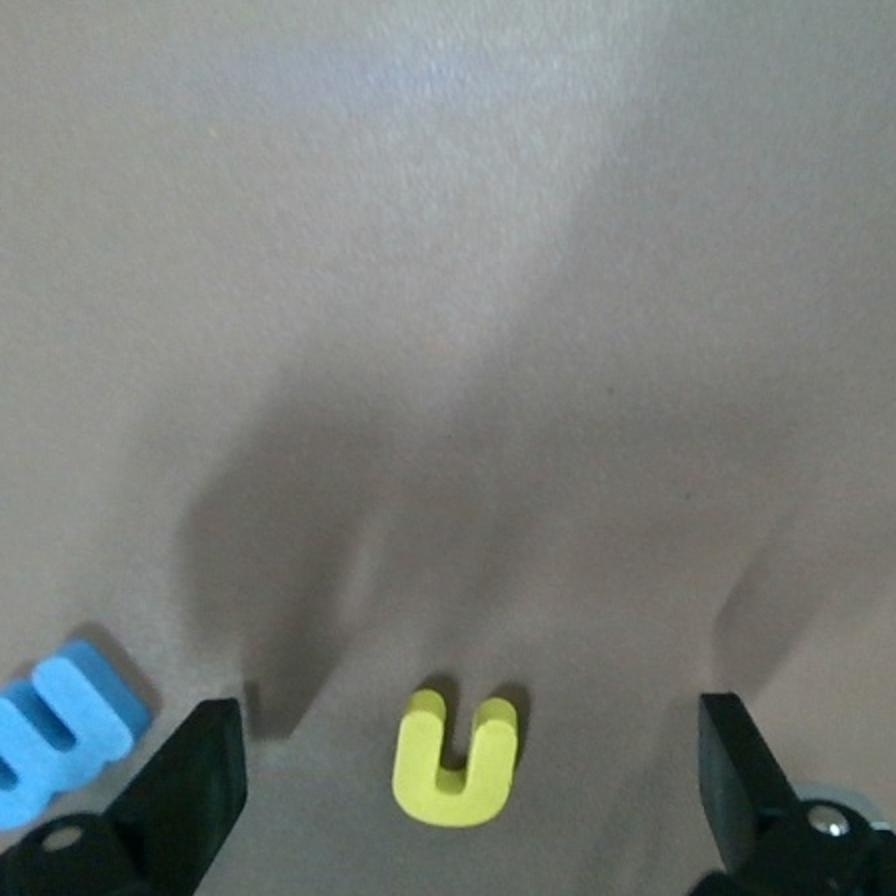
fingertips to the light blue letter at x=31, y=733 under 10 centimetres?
yes

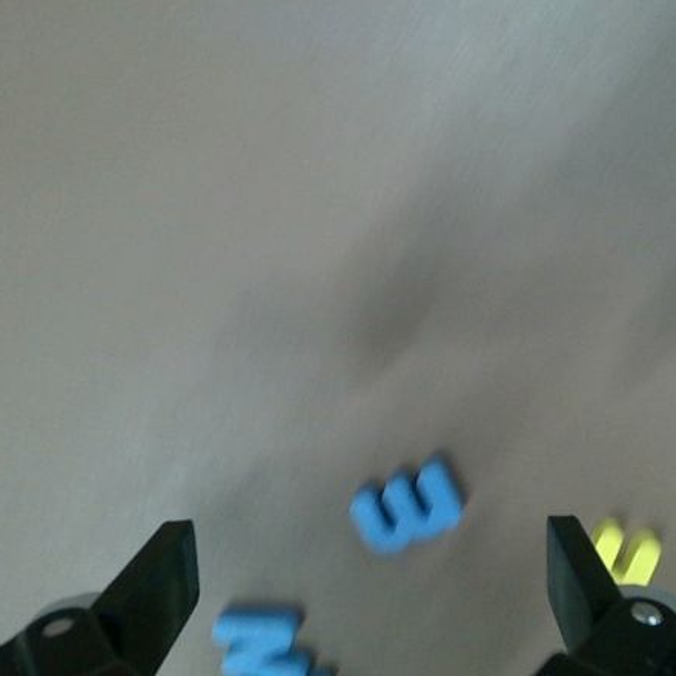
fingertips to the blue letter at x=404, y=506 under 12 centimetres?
yes

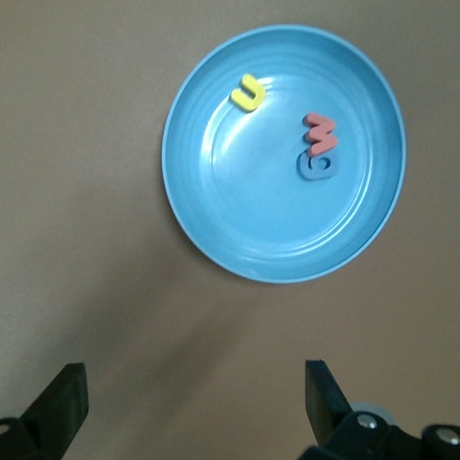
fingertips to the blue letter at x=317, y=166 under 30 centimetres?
yes

